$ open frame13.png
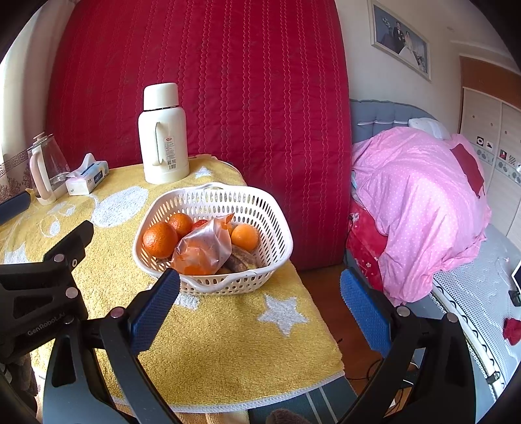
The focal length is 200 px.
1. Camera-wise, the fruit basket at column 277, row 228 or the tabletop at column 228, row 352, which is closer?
the tabletop
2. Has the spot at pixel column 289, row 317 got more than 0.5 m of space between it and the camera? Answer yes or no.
no
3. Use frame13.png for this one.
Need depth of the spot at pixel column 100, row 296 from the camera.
0.183 m
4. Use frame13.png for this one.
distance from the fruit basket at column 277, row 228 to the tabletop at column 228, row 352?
0.152 m
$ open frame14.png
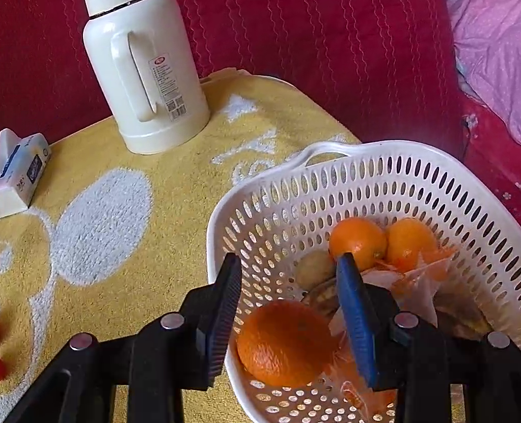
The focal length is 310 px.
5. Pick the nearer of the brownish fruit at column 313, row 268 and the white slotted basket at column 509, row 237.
the white slotted basket
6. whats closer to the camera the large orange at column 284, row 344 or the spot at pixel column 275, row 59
the large orange at column 284, row 344
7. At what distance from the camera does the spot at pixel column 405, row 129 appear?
0.883 m
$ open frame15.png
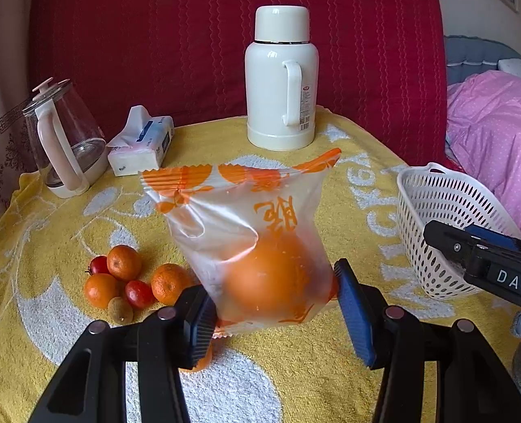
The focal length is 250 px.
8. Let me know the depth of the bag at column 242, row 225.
0.088 m
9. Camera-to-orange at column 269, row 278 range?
0.089 m
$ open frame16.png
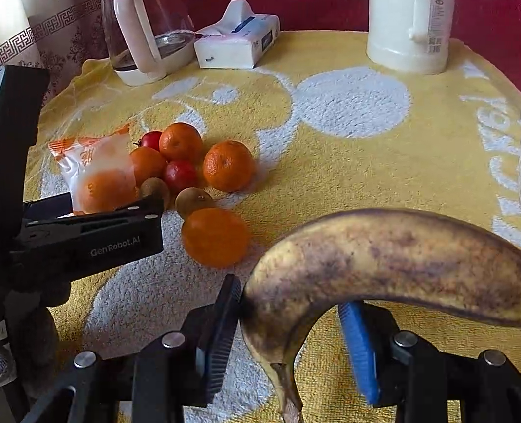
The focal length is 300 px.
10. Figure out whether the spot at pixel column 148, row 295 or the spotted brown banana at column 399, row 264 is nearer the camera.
the spotted brown banana at column 399, row 264
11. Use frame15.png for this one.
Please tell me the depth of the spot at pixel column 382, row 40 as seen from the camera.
0.695 m
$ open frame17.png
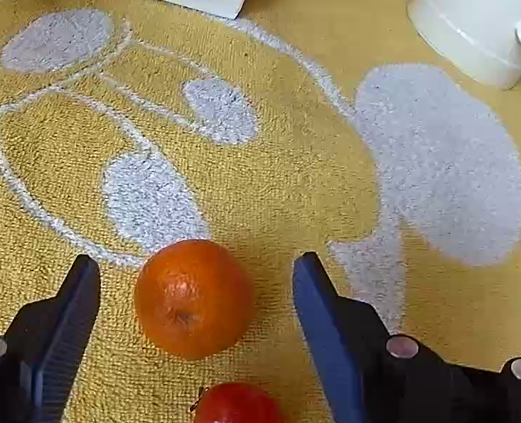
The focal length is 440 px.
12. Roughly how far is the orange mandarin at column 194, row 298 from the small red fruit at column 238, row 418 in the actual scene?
0.041 m
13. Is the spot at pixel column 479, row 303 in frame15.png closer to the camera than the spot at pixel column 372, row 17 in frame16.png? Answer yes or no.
yes
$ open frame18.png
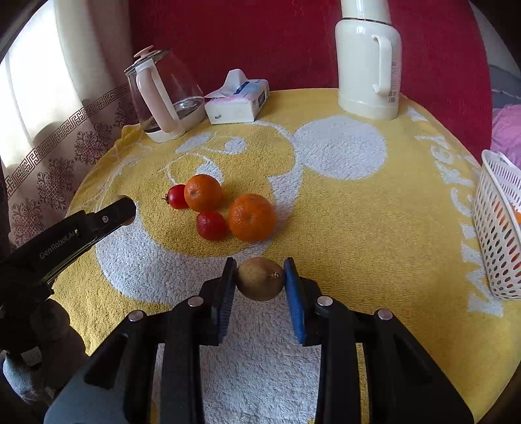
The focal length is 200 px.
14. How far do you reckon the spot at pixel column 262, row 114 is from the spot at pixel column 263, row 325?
0.344 m
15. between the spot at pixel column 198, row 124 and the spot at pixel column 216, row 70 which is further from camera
the spot at pixel column 216, row 70
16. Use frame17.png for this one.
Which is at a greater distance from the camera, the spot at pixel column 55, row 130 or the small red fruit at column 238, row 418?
the spot at pixel column 55, row 130
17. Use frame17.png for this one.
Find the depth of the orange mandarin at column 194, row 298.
0.129 m
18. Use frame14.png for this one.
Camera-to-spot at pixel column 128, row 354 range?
0.075 m
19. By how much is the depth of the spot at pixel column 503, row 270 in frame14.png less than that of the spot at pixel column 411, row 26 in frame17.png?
0.190 m
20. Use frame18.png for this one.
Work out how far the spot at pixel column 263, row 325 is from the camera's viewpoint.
0.129 m
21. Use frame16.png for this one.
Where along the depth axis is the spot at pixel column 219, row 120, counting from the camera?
0.314 m
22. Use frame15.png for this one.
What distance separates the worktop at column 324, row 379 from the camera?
0.167 m
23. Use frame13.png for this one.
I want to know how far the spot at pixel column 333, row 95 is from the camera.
0.891 m
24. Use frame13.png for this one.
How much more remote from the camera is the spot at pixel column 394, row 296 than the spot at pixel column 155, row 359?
0.566 m
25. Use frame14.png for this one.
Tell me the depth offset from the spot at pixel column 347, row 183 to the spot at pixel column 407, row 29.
0.525 m
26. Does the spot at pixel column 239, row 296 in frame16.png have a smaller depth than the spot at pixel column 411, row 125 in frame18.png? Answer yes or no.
yes
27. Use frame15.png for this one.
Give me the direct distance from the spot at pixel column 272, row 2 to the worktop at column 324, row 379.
0.934 m
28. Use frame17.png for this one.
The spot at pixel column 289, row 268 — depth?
0.181 m
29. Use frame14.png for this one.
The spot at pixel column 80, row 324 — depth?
0.223 m
